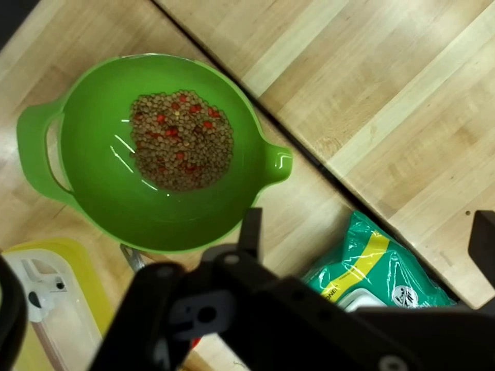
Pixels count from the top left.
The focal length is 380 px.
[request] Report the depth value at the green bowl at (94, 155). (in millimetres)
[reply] 369 mm
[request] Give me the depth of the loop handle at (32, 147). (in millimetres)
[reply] 334 mm
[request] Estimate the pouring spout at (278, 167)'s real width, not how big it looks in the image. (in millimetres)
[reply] 25 mm
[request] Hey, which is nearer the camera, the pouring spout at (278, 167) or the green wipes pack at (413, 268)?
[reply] The pouring spout
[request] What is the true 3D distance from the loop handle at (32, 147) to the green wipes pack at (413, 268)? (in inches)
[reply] 15.8 in
